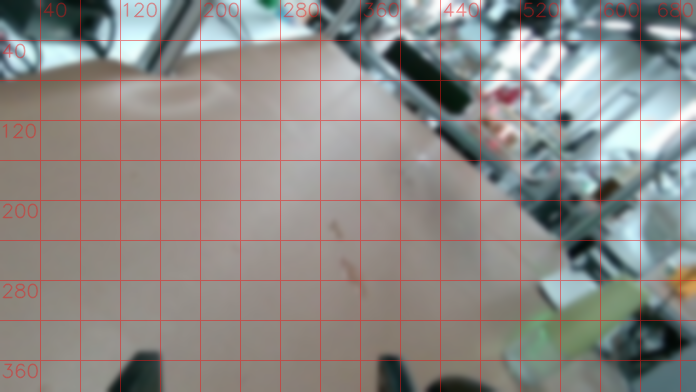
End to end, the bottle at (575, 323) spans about 9.5 inches.
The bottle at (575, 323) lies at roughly 30.3 inches from the camera.
